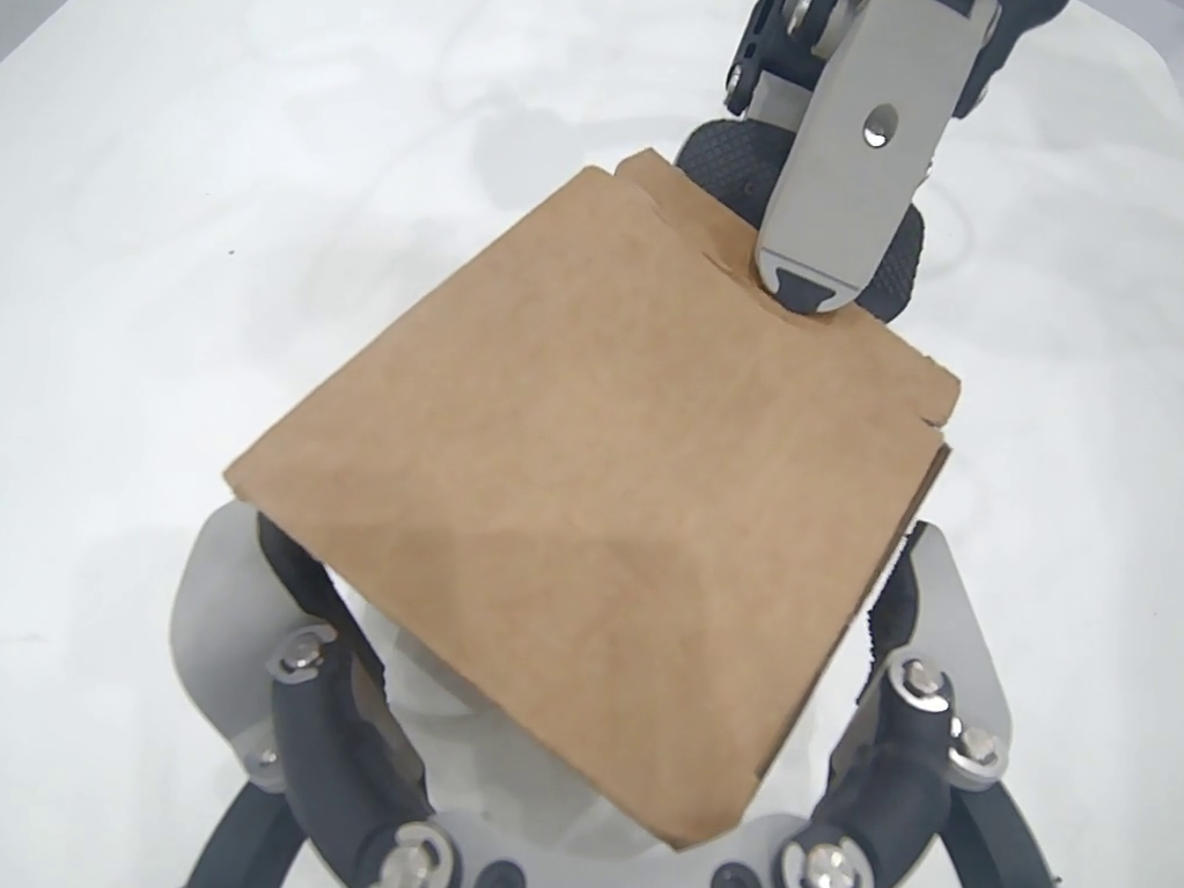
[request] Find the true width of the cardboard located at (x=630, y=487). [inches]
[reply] 3.5
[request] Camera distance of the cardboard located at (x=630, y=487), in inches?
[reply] 3.5
